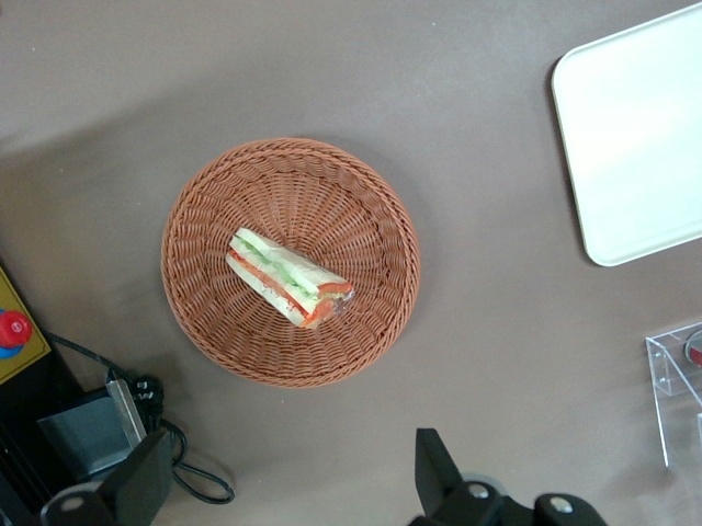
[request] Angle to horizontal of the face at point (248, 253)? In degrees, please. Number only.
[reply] 42
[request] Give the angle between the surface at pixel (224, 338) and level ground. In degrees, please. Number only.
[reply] 59
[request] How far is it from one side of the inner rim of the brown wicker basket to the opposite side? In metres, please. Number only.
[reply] 0.273
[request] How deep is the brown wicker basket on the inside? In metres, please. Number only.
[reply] 0.042
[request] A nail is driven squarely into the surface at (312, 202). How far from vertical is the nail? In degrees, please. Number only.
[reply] 4
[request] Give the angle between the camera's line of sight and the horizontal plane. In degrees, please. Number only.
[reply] 77
